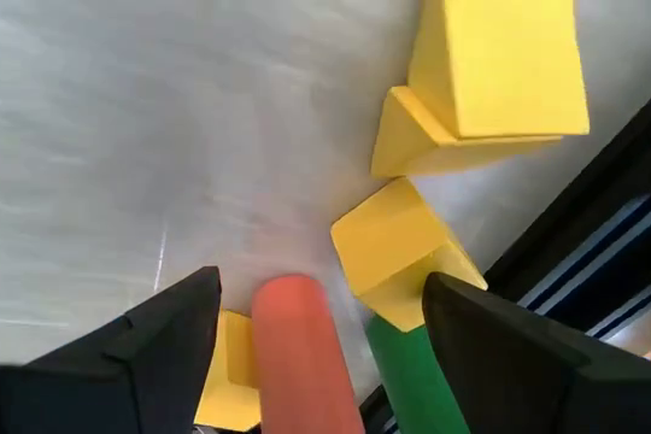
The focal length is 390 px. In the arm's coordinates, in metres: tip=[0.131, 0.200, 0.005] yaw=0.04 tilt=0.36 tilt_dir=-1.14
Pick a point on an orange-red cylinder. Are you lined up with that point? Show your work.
Orange-red cylinder: pixel (294, 342)
Where the gripper would land: (316, 247)
Error right in the image ~ -0.010 m
Error up in the image ~ -0.017 m
Image right, in the arm's axes = (cos(yaw), sin(yaw)) = (cos(0.04), sin(0.04)) = (0.999, 0.040)
Image up, in the arm's axes = (-sin(yaw), cos(yaw)) = (-0.040, 0.999)
Move = error right * image right + error up * image up = -0.010 * (0.999, 0.040) + (-0.017) * (-0.040, 0.999) = (-0.009, -0.017) m
Goal = tip + move = (0.131, 0.200) + (-0.009, -0.017) = (0.122, 0.183) m
Distance to move = sqrt((-0.009)**2 + (-0.017)**2) = 0.019 m
Lined up (within 0.02 m)? 0.019 < 0.02, so yes
